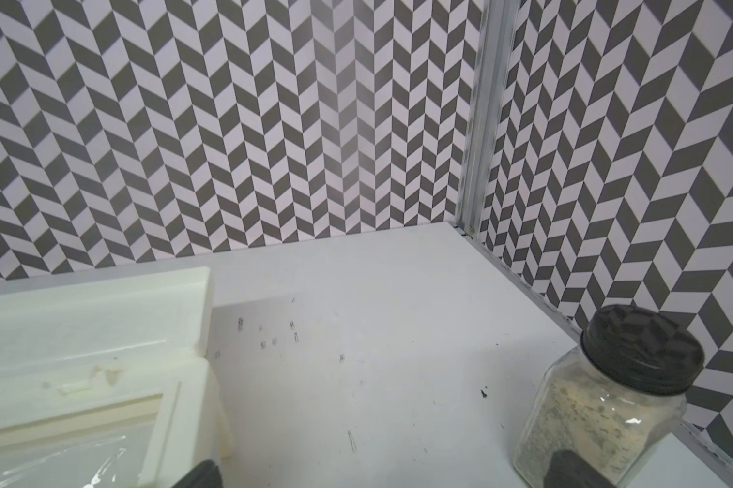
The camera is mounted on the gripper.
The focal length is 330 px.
Would lining up on the black lid at x=644, y=350 mean heading right? Reply YES or NO.
YES
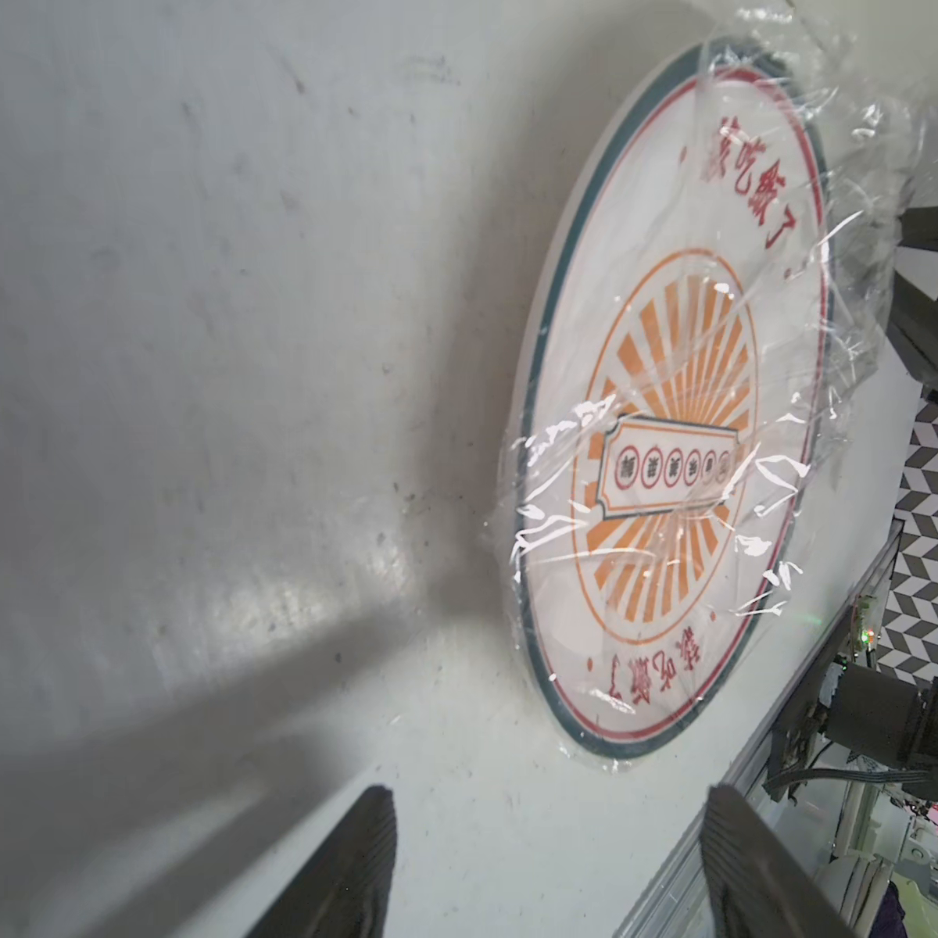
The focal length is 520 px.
Would lining up on the plastic wrap at x=858, y=243 mean heading right? Reply YES or NO.
YES
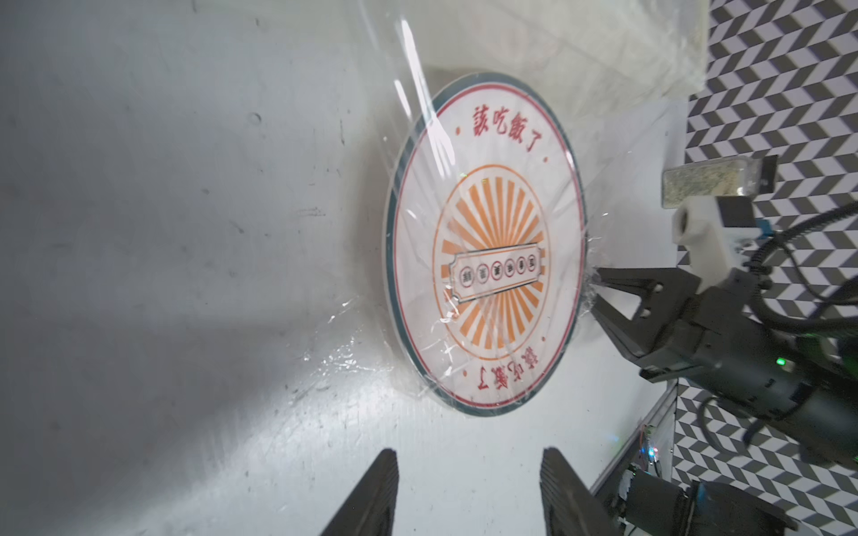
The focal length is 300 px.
Would lining up on the plate at x=487, y=241 mean heading right? Reply YES or NO.
YES
